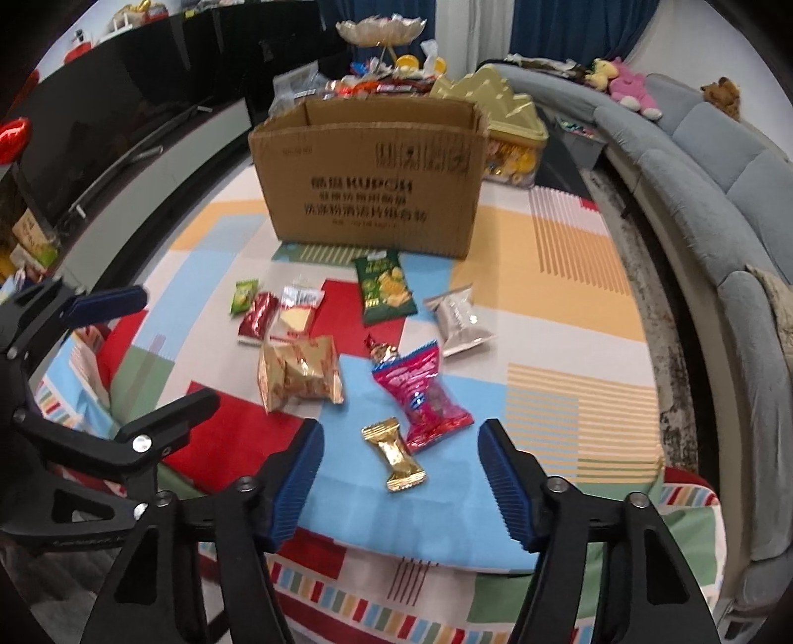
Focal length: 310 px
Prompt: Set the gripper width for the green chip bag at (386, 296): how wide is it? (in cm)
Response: 4.5 cm

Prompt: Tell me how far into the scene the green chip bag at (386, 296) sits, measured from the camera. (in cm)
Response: 29.7 cm

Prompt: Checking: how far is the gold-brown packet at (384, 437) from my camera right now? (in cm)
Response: 22.7 cm

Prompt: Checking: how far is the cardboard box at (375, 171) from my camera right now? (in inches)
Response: 9.9 in

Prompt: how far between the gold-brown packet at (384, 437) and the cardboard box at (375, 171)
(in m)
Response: 0.233 m

